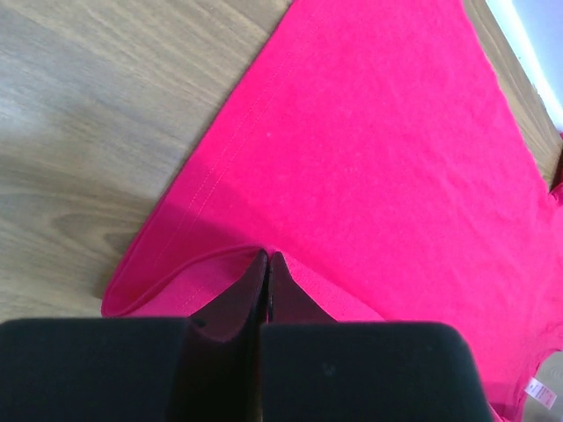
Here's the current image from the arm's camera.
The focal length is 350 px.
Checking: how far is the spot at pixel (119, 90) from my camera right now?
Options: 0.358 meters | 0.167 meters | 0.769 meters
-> 0.167 meters
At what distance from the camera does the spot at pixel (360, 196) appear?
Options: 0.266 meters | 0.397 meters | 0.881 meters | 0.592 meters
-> 0.266 meters
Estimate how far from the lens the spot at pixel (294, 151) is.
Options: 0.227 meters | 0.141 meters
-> 0.227 meters
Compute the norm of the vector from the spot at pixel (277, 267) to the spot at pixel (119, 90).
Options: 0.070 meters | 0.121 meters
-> 0.121 meters
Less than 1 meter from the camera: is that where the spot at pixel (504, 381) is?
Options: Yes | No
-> Yes
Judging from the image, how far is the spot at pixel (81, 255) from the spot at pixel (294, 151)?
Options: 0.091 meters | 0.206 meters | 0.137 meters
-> 0.137 meters
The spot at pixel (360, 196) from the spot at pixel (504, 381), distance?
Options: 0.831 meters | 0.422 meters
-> 0.422 meters
